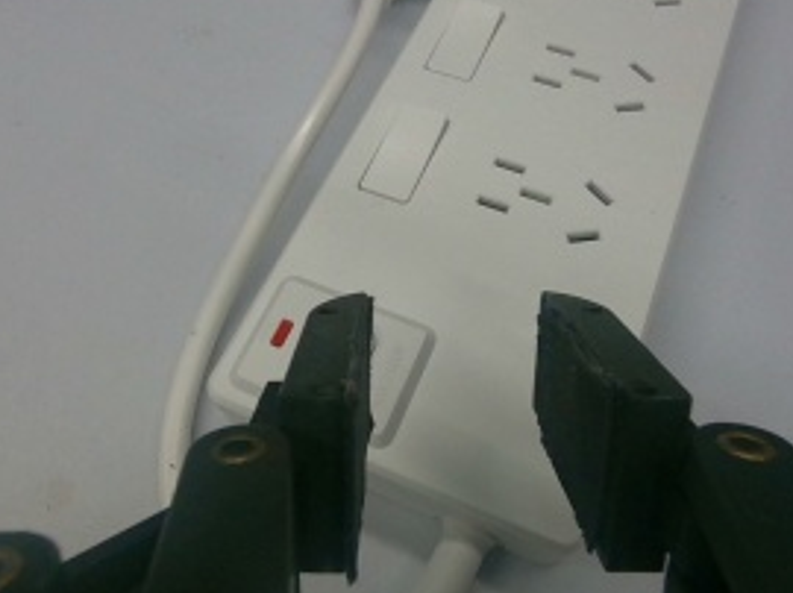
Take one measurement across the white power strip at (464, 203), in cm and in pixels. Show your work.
Real size: about 8.3 cm
Endpoints: (336, 164), (659, 263)
Apparent size = sqrt((659 - 336)^2 + (263 - 164)^2) = 338 px
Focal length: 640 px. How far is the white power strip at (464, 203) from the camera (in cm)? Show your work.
Distance from the camera = focal length * real size / apparent size = 640 * 8.3 / 338 = 15.7 cm
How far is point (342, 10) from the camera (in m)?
0.223
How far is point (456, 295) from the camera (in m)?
0.147
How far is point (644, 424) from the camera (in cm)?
7.1
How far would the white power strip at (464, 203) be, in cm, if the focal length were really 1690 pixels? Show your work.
Distance from the camera = focal length * real size / apparent size = 1690 * 8.3 / 338 = 41.5 cm
